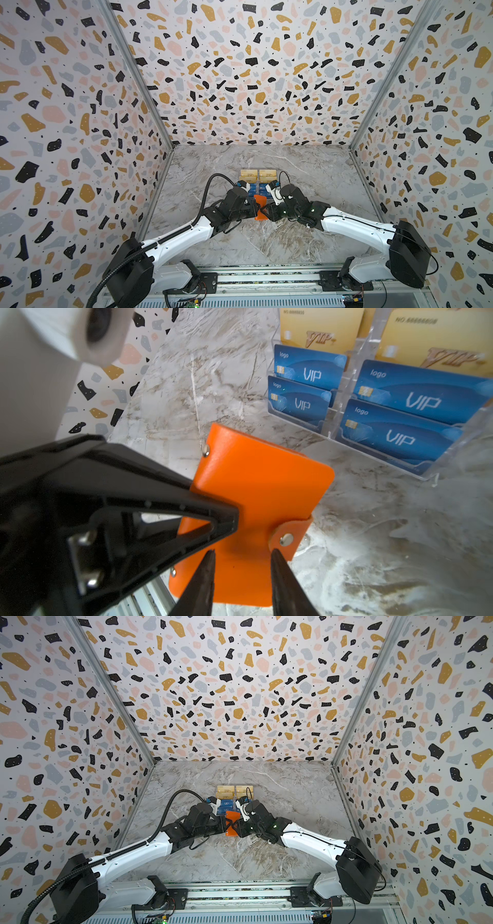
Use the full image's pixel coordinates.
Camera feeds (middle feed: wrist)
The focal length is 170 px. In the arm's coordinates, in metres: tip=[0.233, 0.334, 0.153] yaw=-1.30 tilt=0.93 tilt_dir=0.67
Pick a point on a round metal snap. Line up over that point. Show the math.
Round metal snap: at (286, 540)
Spot straight below the gripper: (256, 554)
Error right in the picture ≈ 0.018 m
Error up in the picture ≈ 0.009 m
Picture right, in the arm's axes = (cos(yaw), sin(yaw)) = (cos(-1.30), sin(-1.30)) = (0.267, -0.964)
Picture up, in the arm's axes = (-sin(yaw), cos(yaw)) = (0.964, 0.267)
Move = error right · picture right + error up · picture up = 0.018 · (0.267, -0.964) + 0.009 · (0.964, 0.267) = (0.013, -0.015) m
Goal = tip + move = (0.233, 0.334) + (0.013, -0.015) = (0.246, 0.319) m
Distance to move = √(0.013² + (-0.015)²) = 0.01985 m
Lined up before moving (within 0.02 m)? 0.01985 < 0.02, so yes
